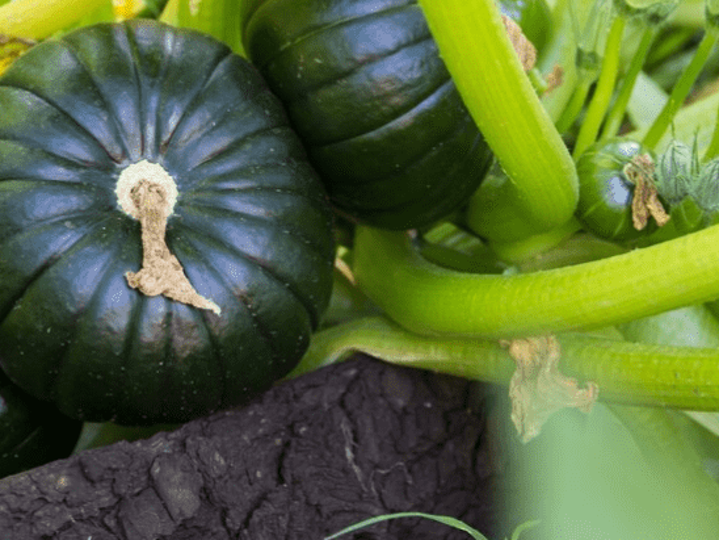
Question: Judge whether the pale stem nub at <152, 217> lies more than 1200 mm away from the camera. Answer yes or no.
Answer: no

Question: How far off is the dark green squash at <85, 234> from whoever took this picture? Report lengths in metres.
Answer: 0.734 m

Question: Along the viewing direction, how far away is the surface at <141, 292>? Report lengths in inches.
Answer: 28.6 in

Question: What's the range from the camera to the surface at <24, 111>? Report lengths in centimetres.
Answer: 75.8 cm

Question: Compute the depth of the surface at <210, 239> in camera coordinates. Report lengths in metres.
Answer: 0.743 m

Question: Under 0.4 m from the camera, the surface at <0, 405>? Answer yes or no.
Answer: no

